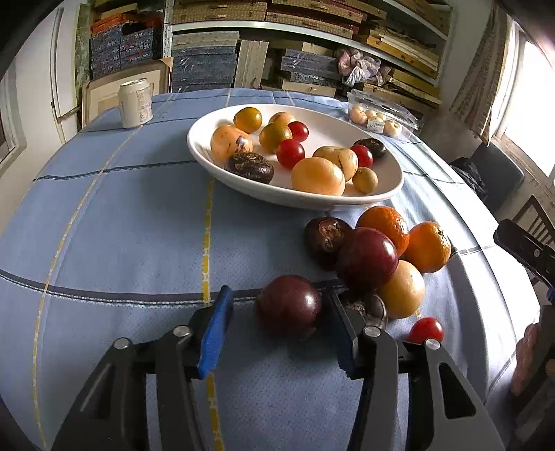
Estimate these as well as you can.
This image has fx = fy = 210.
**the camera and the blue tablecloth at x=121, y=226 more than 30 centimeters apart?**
no

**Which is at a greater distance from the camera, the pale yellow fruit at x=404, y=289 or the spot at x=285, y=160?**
the spot at x=285, y=160

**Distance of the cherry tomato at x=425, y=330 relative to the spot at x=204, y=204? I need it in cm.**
20.3 centimeters

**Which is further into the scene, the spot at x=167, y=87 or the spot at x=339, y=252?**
the spot at x=167, y=87

